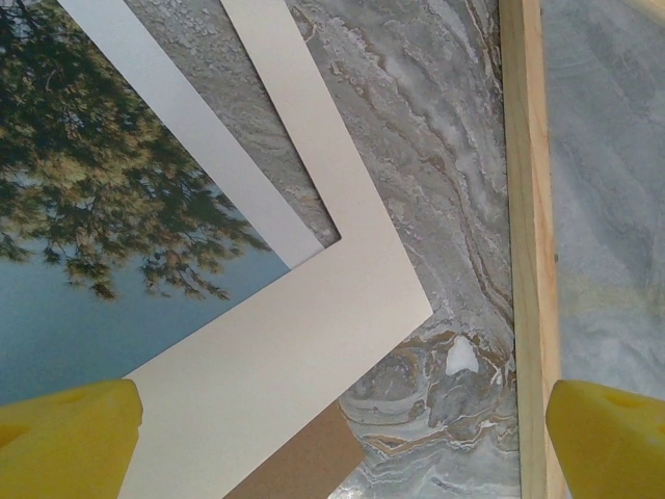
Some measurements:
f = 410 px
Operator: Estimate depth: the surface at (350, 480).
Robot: 15.4 cm
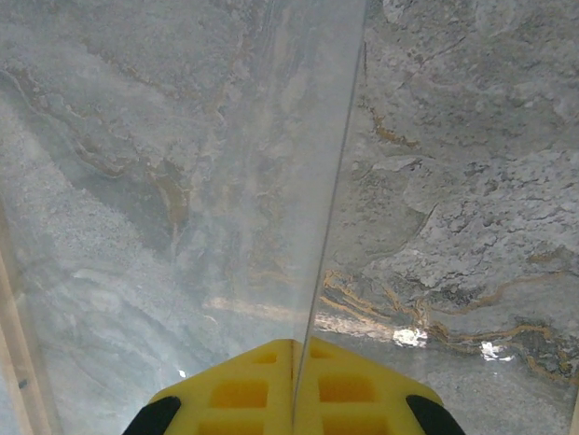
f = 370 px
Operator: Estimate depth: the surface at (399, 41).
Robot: 11.8 cm
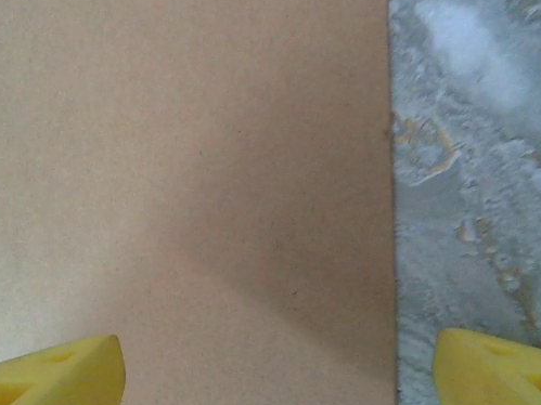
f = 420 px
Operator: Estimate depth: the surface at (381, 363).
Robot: 10.3 cm
